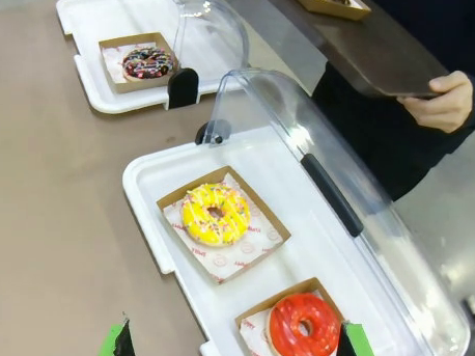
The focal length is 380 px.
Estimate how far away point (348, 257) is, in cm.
54.2
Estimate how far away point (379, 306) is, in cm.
51.5
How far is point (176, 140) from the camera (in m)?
0.596
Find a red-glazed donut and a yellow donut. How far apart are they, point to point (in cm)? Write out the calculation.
Red-glazed donut: pixel (297, 312), depth ≈ 44.8 cm
Yellow donut: pixel (214, 210), depth ≈ 50.9 cm
Difference in the image plane ≈ 16.5 cm
Depth difference = 50.9 - 44.8 = 6.1 cm
Total distance = √(difference in the image plane² + depth difference²) = √(16.5² + 6.1²) = 17.6 cm
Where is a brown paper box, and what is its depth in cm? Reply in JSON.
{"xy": [311, 1], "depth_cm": 50.0}
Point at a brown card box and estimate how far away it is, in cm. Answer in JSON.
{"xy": [308, 286], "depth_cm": 48.6}
